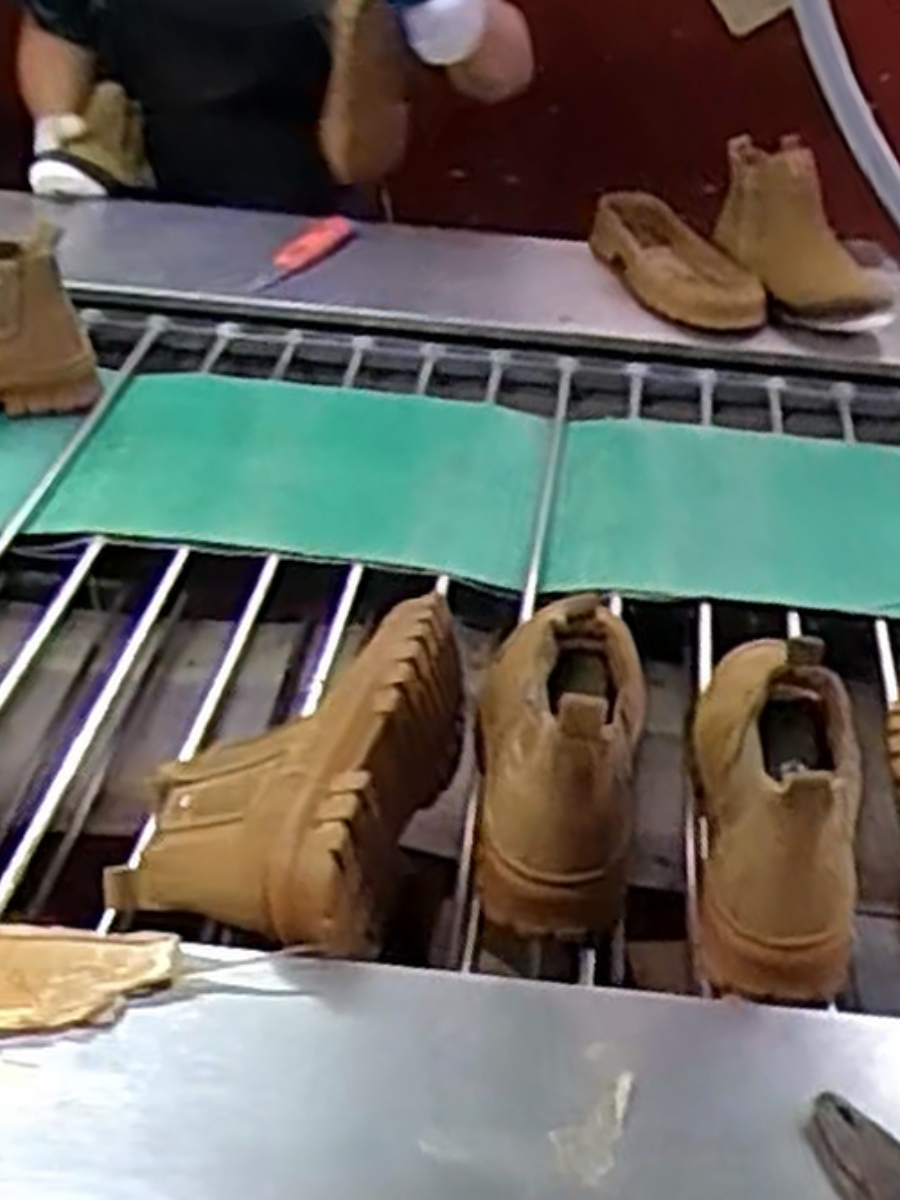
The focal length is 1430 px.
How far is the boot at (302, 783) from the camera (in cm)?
87.2
